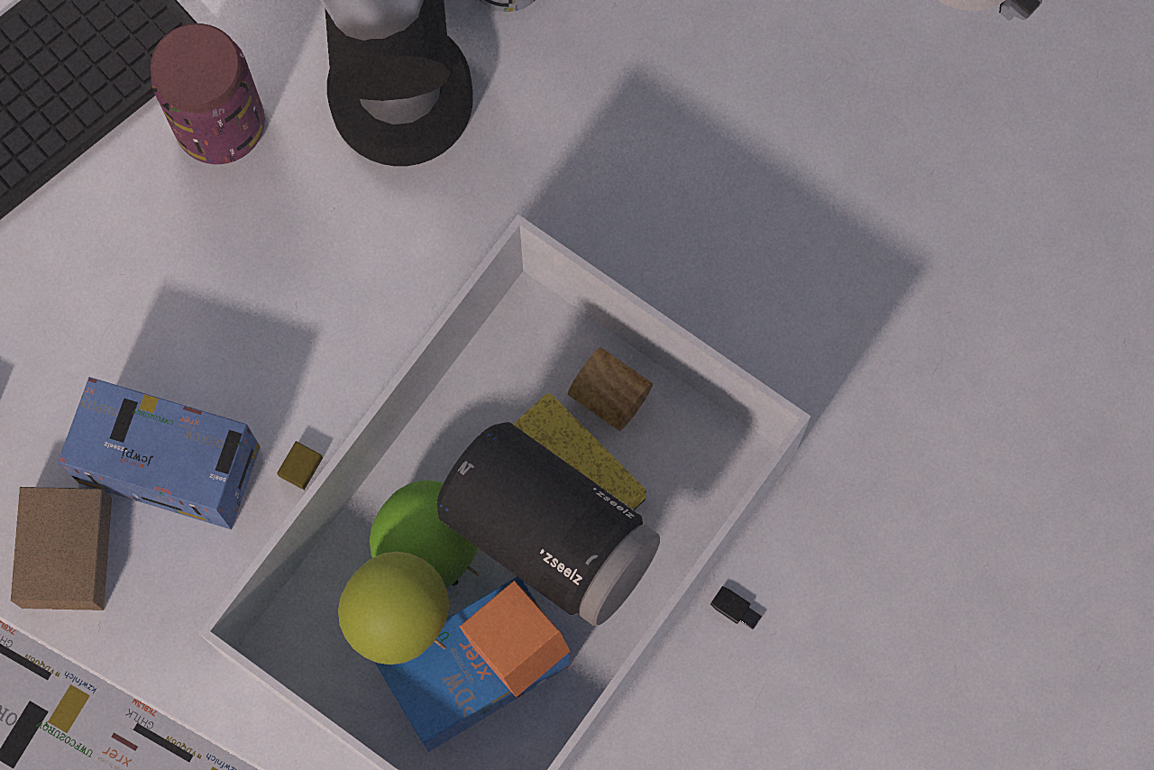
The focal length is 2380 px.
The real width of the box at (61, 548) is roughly 0.07 m.
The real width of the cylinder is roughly 0.05 m.
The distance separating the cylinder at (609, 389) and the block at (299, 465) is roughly 0.24 m.
